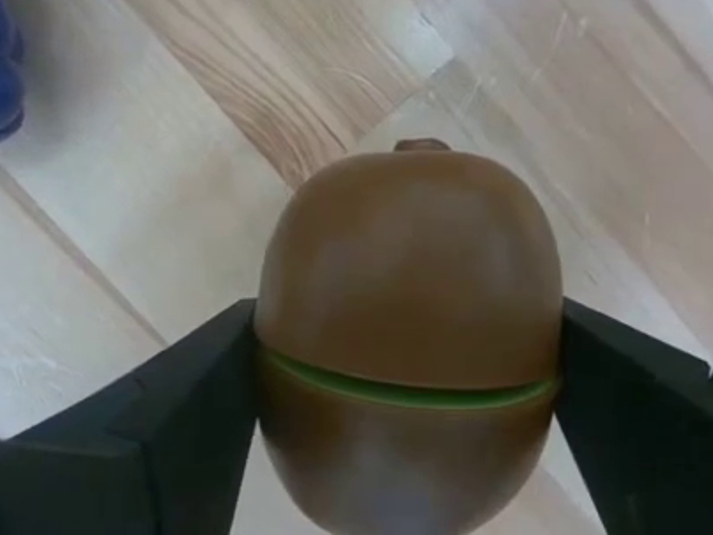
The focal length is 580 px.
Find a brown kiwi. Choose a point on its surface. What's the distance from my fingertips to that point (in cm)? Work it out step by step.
Where the fingertips would meet: at (402, 319), depth: about 10.9 cm
Brown kiwi: at (409, 348), depth: about 7.9 cm
Forward = object depth - fingertip depth = 7.9 - 10.9 = -3.0 cm
Right of the fingertips: about -0.2 cm
Down from the fingertips: about -0.1 cm
Total distance = sqrt(forward^2 + right^2 + down^2) = sqrt((-3.0)^2 + (-0.2)^2 + (-0.1)^2) = 3.0 cm
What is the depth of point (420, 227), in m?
0.078
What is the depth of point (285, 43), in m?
0.121
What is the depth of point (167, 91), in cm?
12.3
